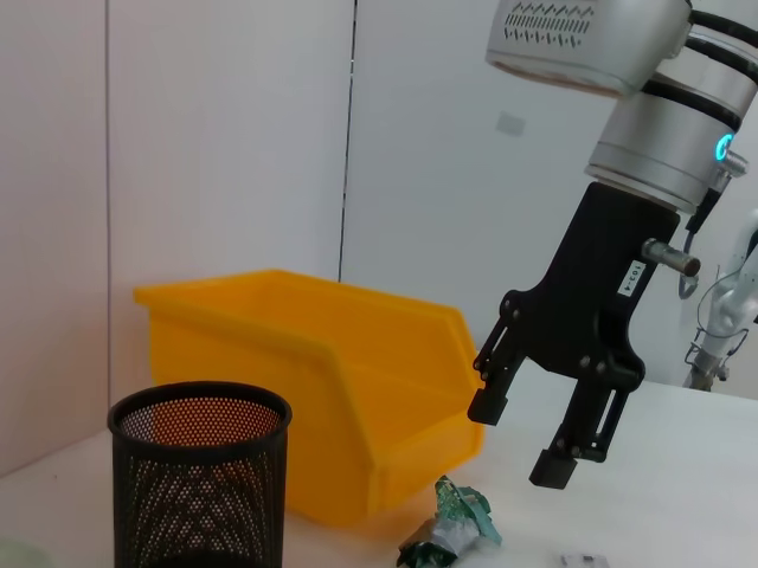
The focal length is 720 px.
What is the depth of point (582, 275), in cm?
32.7
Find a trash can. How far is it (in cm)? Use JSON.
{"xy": [172, 494], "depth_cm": 30.3}
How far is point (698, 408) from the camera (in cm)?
69.3
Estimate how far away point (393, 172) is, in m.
0.856
